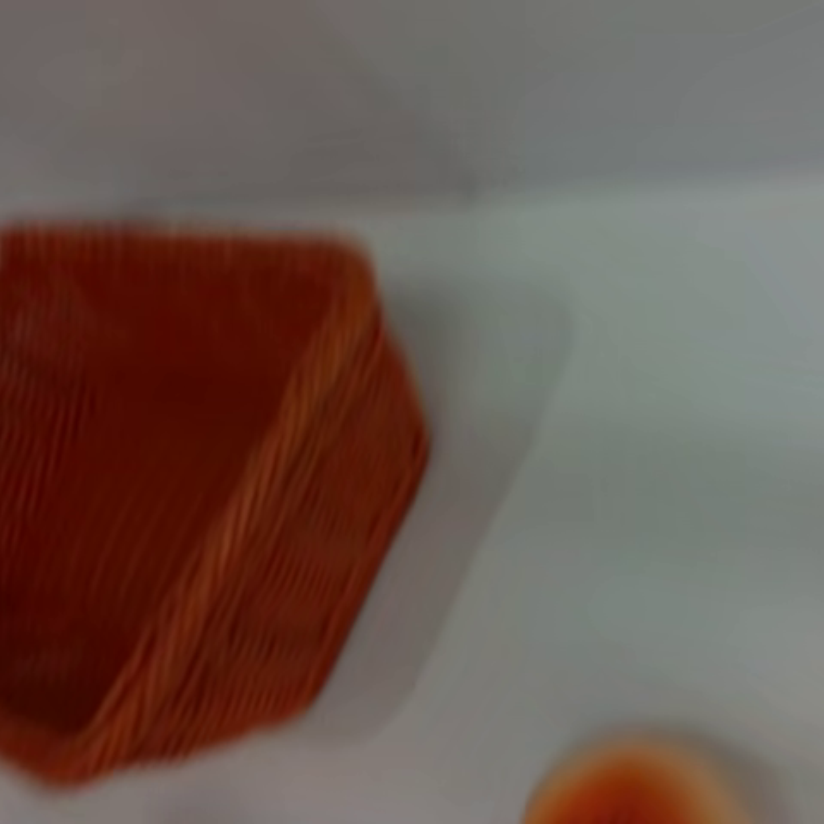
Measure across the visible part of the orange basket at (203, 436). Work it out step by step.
Actual size ≈ 19.2 cm
Opposite edges: (201, 236), (201, 745)
Size in the image = 745 − 236 = 509 px
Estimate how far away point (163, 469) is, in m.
0.51
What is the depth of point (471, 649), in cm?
39.7
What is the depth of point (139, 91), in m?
0.52
